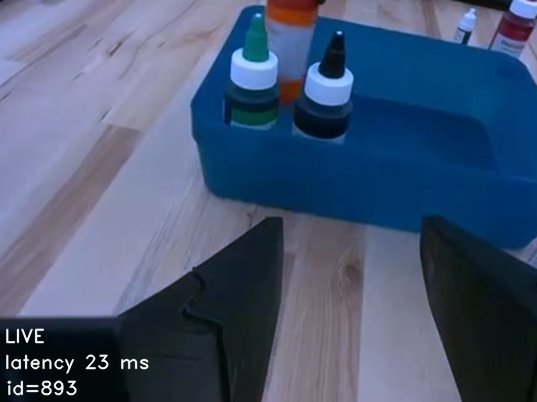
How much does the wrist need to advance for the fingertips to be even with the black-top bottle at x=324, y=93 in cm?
~15.1 cm
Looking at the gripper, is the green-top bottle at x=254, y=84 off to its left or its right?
Left
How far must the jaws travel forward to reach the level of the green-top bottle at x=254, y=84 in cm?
~15.6 cm
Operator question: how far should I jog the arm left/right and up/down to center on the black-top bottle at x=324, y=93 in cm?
Left: 0.6 cm, then up: 0.7 cm
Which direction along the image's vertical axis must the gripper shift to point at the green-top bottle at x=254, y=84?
Up
